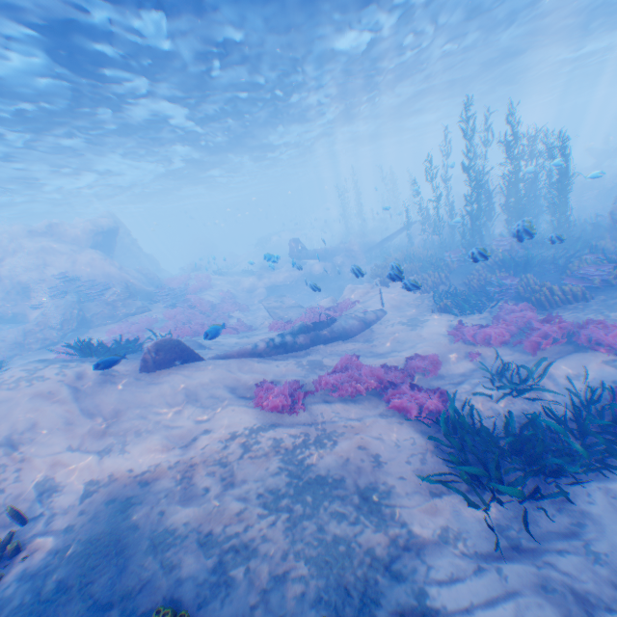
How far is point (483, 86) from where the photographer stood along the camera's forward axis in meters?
30.5

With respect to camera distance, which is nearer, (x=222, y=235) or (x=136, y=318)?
(x=136, y=318)

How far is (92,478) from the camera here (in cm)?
636

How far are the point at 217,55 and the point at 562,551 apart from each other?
62.6 feet

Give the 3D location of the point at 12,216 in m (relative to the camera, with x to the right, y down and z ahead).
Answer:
(-34.32, -10.66, 35.72)

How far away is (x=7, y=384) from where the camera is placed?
7910 millimetres

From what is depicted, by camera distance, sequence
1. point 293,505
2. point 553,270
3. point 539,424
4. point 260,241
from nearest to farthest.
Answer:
point 293,505, point 539,424, point 553,270, point 260,241

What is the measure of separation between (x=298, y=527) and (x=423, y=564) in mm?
1989

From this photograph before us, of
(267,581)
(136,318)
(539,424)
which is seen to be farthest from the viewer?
(136,318)

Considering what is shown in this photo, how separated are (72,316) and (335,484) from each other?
58.4ft

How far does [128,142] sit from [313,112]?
46.6 feet

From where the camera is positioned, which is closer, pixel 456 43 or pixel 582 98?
pixel 456 43

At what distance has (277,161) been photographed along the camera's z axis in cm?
4306

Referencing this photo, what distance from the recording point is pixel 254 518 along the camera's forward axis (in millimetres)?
5375

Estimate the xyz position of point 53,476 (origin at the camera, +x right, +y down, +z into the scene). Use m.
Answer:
(-5.26, 3.47, 6.36)

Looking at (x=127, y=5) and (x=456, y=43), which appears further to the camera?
(x=456, y=43)

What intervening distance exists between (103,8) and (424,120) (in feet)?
134

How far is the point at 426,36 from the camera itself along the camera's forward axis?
16859mm

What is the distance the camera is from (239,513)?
546 cm

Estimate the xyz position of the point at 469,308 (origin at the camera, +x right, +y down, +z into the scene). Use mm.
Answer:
(6825, -20, 13117)

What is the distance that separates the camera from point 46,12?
30.3 feet

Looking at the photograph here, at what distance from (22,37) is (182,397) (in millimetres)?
12685

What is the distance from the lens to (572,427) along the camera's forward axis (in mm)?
6414
